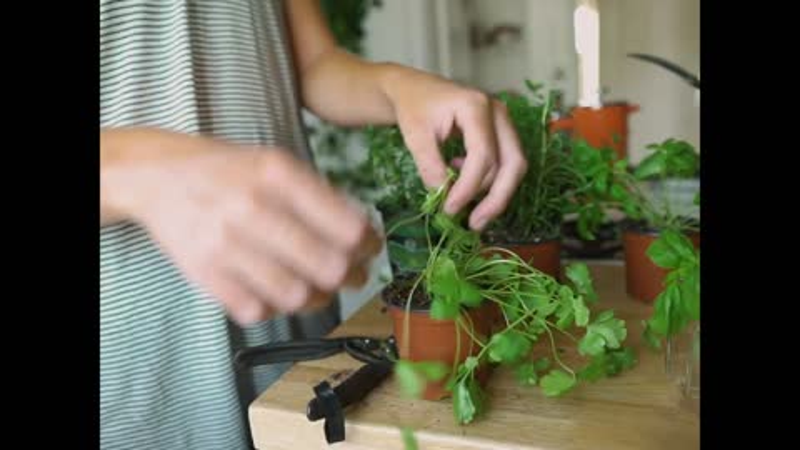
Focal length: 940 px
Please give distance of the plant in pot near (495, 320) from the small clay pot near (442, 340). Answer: ~7.0 centimetres.
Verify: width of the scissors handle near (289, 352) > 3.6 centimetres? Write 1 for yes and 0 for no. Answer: 0
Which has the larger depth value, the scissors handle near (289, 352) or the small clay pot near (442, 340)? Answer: The scissors handle.
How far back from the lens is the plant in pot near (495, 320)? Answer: ~88.5 centimetres.
